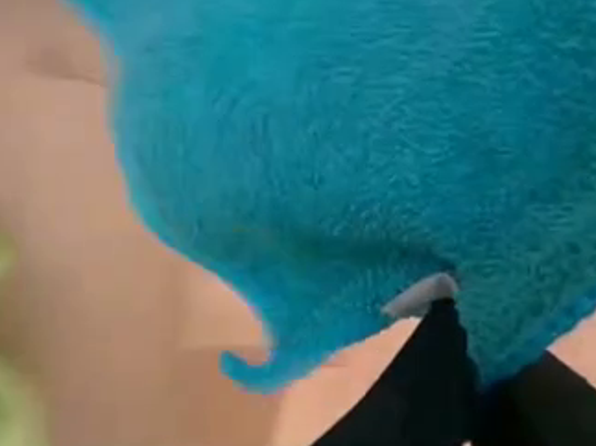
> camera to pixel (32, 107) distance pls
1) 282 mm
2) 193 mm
2) 193 mm
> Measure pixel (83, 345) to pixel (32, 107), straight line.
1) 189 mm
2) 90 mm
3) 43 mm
2) 90 mm
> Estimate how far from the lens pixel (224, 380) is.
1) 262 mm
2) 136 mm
1) 262 mm
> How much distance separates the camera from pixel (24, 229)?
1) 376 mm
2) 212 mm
2) 212 mm
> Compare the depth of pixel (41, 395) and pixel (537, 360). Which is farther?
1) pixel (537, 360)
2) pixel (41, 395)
2) pixel (41, 395)
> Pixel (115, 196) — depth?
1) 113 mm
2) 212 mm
2) 212 mm
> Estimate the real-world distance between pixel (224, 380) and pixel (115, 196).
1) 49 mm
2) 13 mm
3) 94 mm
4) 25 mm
3) 94 mm
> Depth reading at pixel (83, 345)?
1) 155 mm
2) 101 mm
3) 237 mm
3) 237 mm
